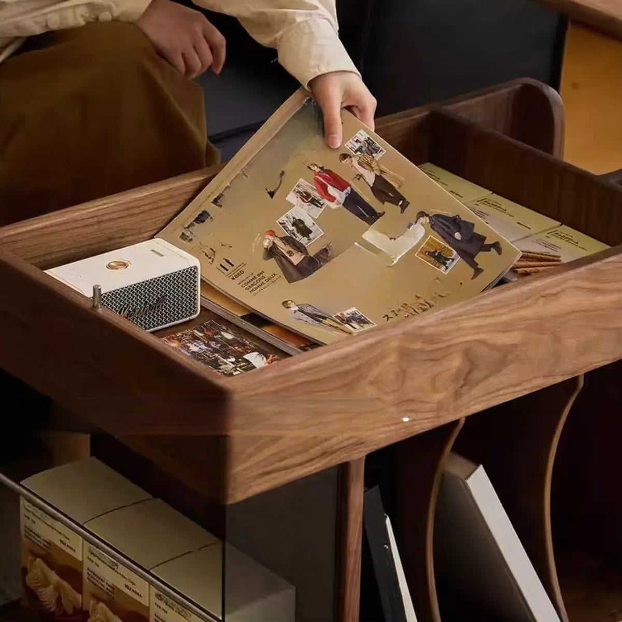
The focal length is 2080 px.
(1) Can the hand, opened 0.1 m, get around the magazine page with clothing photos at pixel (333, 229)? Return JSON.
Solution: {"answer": false}
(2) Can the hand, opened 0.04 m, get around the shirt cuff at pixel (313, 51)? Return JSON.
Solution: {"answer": false}
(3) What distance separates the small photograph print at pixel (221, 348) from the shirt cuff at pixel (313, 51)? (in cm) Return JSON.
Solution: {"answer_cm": 38.4}
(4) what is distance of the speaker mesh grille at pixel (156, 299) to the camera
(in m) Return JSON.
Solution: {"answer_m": 2.046}
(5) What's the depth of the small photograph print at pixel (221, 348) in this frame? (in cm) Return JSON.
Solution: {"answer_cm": 202.9}
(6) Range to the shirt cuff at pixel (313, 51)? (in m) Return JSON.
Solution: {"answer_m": 2.228}
